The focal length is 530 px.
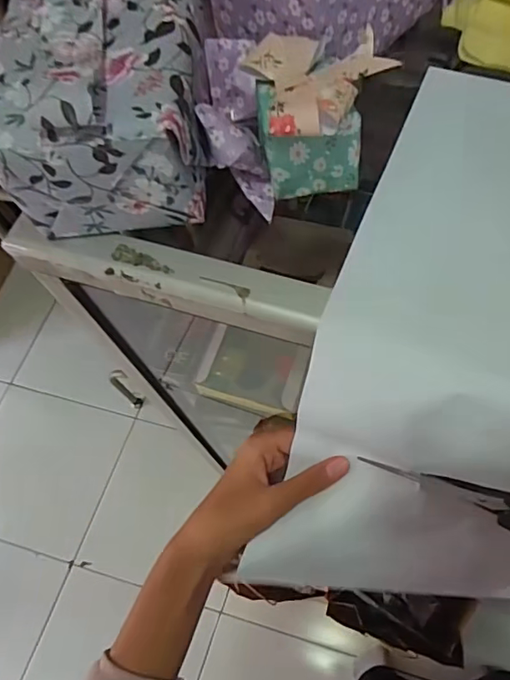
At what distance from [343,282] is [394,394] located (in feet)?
0.252

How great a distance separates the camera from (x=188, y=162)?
0.327 metres

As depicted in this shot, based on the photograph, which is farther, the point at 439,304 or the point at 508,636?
the point at 508,636

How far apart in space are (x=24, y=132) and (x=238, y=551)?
10.87 inches

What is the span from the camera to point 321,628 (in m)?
1.150

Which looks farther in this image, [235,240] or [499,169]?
[235,240]

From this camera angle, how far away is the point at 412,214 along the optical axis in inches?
13.96

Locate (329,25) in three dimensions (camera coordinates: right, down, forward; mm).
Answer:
(50, -201, 362)

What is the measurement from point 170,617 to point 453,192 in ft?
1.102

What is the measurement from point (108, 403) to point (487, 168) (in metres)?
1.451

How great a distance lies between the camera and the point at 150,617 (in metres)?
0.332

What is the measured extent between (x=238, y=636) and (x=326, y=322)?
1.153 meters

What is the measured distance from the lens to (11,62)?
1.123 feet

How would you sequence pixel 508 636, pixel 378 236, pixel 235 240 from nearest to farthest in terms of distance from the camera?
pixel 378 236
pixel 235 240
pixel 508 636

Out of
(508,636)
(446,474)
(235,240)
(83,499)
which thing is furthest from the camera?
(83,499)

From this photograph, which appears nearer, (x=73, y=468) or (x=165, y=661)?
(x=165, y=661)

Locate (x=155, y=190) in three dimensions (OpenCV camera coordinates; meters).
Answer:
(-0.058, -0.088, 0.342)

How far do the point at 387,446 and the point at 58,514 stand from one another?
1.377m

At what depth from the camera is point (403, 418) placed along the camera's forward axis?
12.35 inches

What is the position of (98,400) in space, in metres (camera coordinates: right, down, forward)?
(-0.458, 0.187, 1.645)

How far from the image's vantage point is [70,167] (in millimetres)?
324

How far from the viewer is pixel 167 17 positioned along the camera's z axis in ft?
1.145

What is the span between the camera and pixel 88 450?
154.1 centimetres
